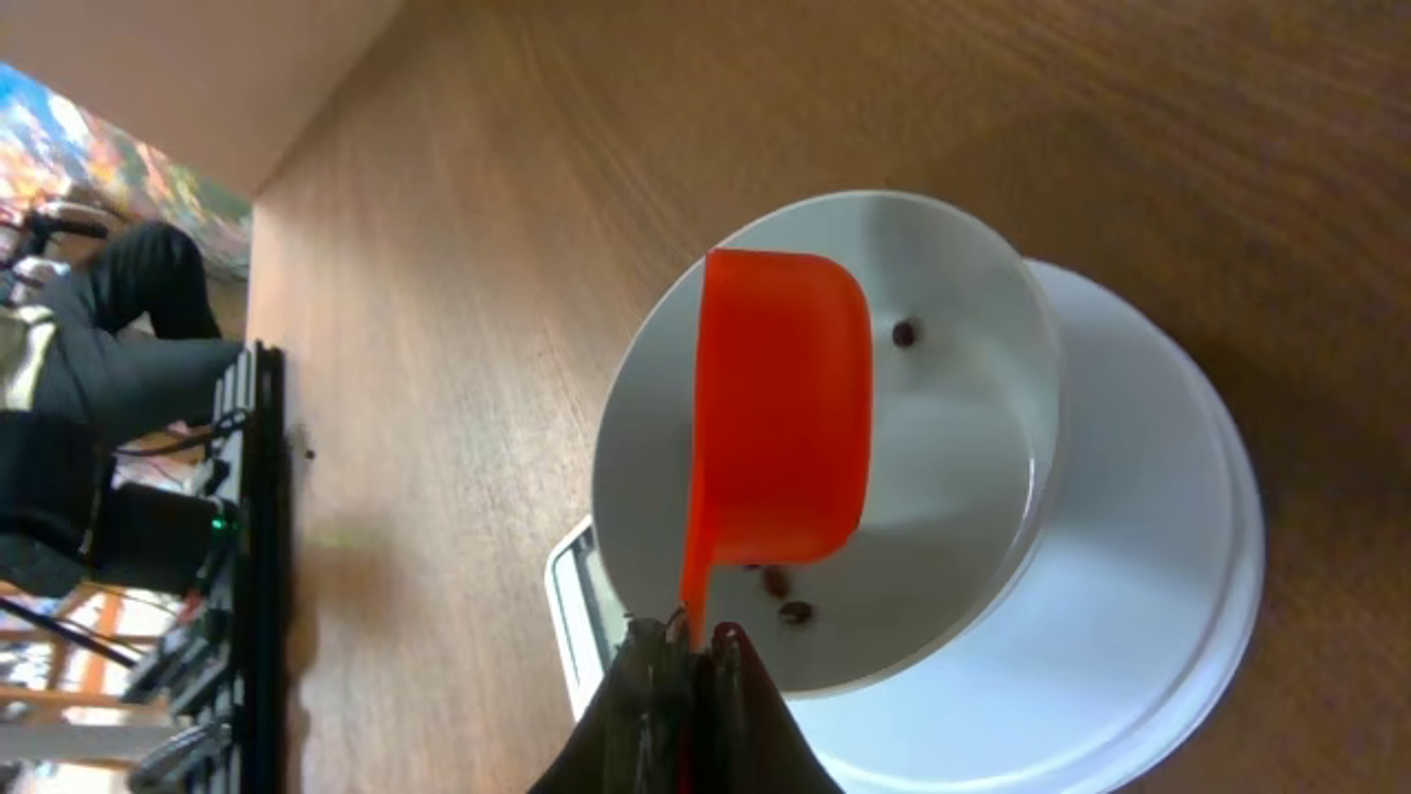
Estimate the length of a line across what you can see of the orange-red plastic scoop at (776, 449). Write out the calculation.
True span: about 2.5 cm
Edge pixels: (695, 444), (869, 455)
Span in pixels = sqrt((869 - 695)^2 + (455 - 444)^2) = 174 px
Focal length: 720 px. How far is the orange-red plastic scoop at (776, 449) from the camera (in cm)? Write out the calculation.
Depth = focal length * true span / span in pixels = 720 * 2.5 / 174 = 10.3 cm
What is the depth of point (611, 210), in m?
0.393
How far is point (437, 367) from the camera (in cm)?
44.2
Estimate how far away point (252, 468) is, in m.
0.506
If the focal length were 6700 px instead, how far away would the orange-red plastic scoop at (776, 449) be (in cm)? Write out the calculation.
Depth = focal length * true span / span in pixels = 6700 * 2.5 / 174 = 96.3 cm
